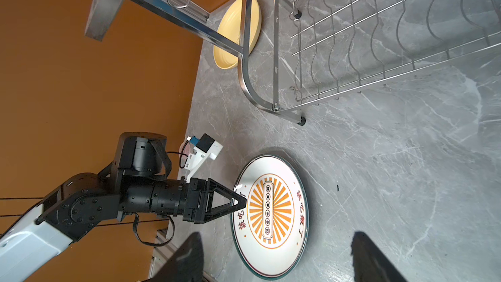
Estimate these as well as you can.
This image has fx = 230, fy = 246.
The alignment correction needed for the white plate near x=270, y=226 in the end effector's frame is 1 cm to the left and 28 cm down.
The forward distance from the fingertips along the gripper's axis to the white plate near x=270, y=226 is 23 cm.
